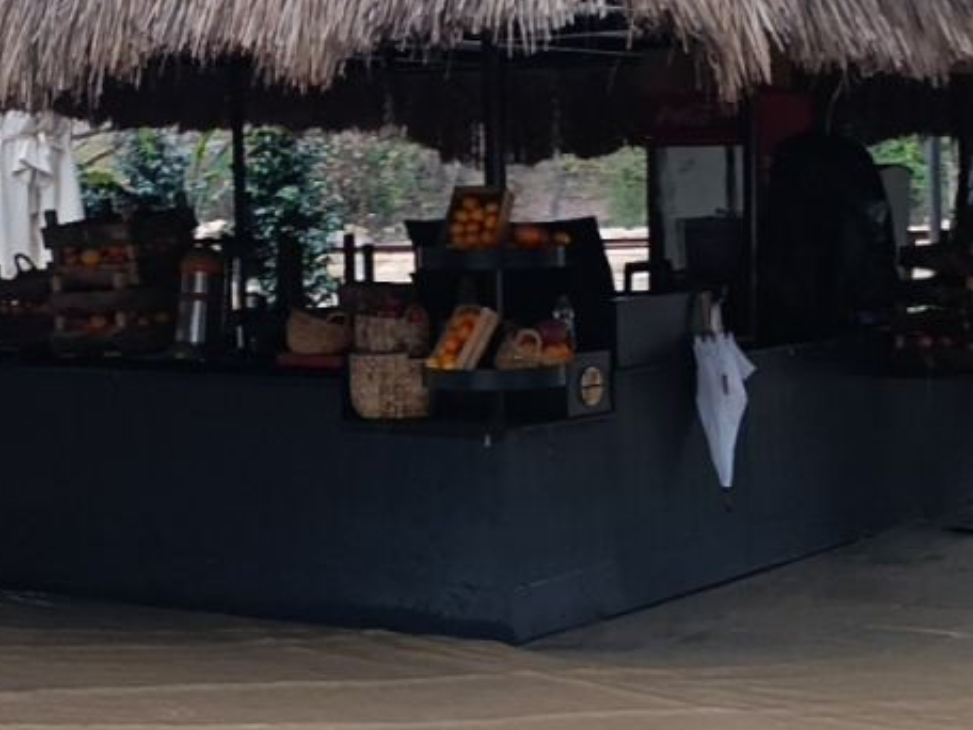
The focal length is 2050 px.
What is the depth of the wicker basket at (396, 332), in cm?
715.2
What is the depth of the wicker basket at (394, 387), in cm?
717.6
